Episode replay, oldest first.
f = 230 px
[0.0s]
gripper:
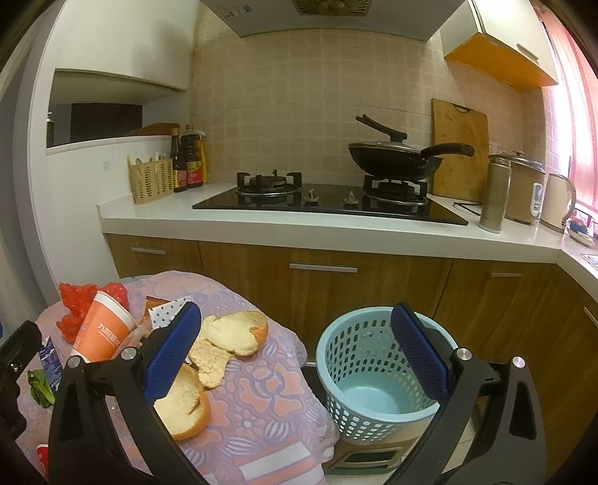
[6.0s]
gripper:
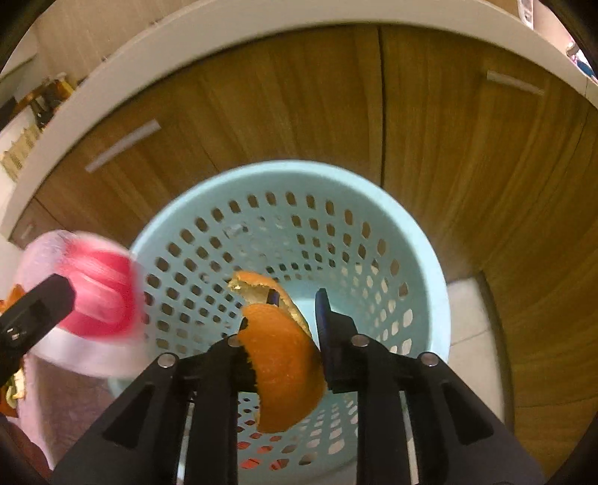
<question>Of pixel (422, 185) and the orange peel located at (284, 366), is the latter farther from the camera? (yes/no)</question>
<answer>No.</answer>
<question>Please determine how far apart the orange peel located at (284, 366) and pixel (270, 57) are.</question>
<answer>225 mm</answer>
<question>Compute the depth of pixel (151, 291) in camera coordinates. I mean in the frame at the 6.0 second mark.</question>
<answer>It's about 201 mm away.</answer>
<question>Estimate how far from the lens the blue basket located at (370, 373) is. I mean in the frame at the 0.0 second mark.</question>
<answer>It's 508 mm away.</answer>
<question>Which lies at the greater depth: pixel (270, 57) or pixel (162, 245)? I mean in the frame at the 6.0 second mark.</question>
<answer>It's pixel (162, 245).</answer>
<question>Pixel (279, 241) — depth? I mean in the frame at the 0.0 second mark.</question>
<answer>Estimated at 469 mm.</answer>
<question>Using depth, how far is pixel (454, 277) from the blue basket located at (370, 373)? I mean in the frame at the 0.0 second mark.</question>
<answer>I'd say 321 mm.</answer>
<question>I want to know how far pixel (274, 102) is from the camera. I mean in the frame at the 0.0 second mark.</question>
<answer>876 mm or so.</answer>
